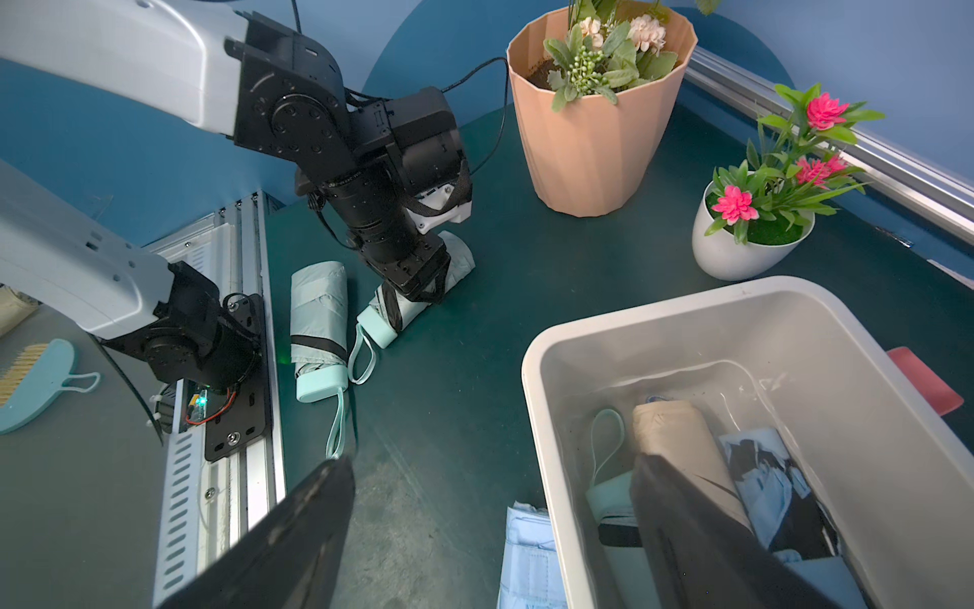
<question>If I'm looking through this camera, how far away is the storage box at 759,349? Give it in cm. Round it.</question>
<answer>28</answer>
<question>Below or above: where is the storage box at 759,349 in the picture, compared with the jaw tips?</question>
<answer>above</answer>
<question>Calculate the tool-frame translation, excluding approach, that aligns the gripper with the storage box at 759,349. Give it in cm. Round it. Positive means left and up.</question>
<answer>(-22, -8)</answer>
